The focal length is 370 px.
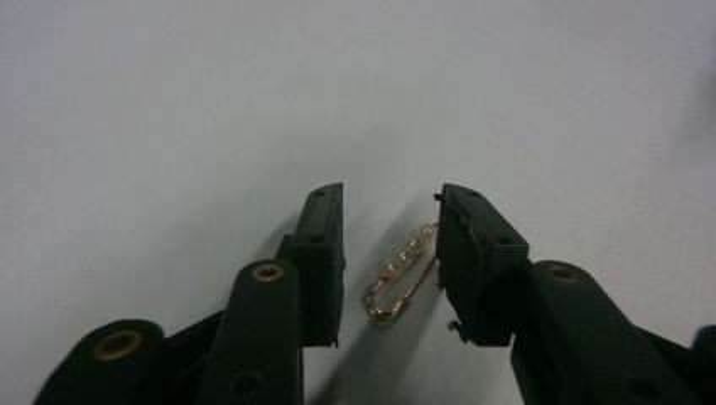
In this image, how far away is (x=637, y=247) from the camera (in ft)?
0.40

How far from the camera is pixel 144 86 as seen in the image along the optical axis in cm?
13.8

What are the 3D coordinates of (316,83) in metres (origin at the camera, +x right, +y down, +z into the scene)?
(-0.016, -0.048, 0.147)

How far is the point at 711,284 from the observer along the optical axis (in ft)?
0.39

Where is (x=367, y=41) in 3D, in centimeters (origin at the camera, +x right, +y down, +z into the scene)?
(0.5, -7.1, 16.2)

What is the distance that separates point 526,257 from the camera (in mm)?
70

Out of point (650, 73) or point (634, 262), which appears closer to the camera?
point (634, 262)

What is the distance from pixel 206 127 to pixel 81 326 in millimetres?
72

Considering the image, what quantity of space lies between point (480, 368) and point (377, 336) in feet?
0.10

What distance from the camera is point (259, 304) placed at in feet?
0.20

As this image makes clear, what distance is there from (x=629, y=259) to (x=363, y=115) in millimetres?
104

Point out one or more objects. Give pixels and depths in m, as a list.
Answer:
- small gold pin (404, 277): 0.110 m

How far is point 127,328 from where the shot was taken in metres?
0.06

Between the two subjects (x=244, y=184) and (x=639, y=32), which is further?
(x=639, y=32)

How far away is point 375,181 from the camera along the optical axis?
12.6cm

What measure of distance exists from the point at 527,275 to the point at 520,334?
12mm

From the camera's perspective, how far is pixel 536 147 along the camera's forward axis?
14.0 centimetres
